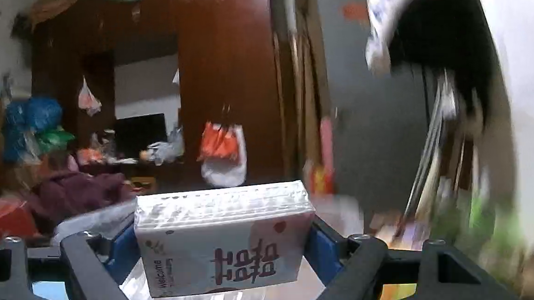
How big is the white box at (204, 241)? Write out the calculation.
True size: about 5.8 cm
Opposite edges: (139, 248), (308, 231)
Apparent size = sqrt((308 - 139)^2 + (248 - 231)^2) = 170 px
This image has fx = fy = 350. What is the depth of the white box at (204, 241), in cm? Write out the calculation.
Distance = focal length * true size / apparent size = 350 * 5.8 / 170 = 11.9 cm
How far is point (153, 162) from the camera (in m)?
2.816
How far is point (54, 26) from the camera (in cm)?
326.8
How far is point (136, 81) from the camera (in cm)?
339.7
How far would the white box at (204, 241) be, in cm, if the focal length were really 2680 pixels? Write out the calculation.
Distance = focal length * true size / apparent size = 2680 * 5.8 / 170 = 91.4 cm
